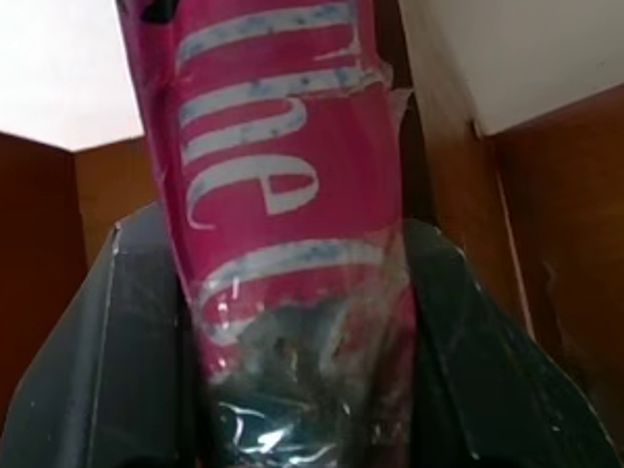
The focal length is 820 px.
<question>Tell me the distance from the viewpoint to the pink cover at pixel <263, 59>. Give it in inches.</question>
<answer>2.4 in</answer>
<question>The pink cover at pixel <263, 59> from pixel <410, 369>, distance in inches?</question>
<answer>1.1 in</answer>
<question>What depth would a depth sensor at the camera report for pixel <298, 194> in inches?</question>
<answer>2.5 in</answer>
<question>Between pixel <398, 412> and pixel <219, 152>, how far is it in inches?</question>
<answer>1.0 in</answer>
